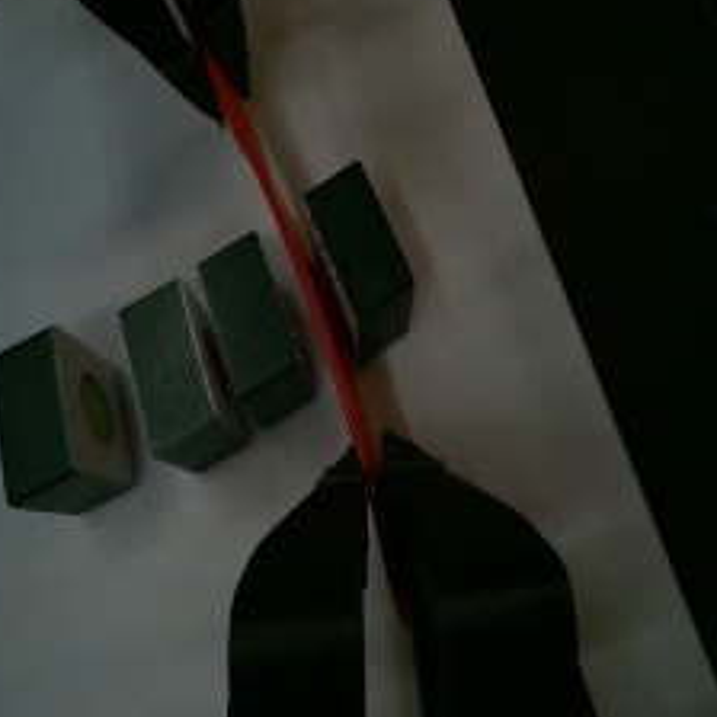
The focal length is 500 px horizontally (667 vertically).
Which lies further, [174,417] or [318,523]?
[174,417]

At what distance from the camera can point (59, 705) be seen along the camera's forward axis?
5.42 inches

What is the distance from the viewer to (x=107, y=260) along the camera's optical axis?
0.566 feet

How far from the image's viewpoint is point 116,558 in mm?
146

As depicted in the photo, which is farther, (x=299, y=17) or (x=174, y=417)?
(x=299, y=17)

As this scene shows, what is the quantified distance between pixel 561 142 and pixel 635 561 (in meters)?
0.104

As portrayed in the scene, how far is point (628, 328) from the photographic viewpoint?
0.149 metres

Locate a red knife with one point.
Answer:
[289, 222]

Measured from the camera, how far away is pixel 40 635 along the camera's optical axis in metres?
0.143

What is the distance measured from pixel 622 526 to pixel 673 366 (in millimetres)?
41

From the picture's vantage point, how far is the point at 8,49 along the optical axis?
0.201 meters

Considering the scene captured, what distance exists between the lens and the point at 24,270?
0.574ft

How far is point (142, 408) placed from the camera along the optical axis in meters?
0.127

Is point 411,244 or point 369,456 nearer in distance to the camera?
point 369,456

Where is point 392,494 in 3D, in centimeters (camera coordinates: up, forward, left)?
(-2.3, 11.3, -0.8)

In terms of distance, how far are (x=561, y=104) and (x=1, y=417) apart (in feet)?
0.612

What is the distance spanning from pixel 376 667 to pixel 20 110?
0.202 meters

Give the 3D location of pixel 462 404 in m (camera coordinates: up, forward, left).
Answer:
(-0.010, 0.148, -0.031)
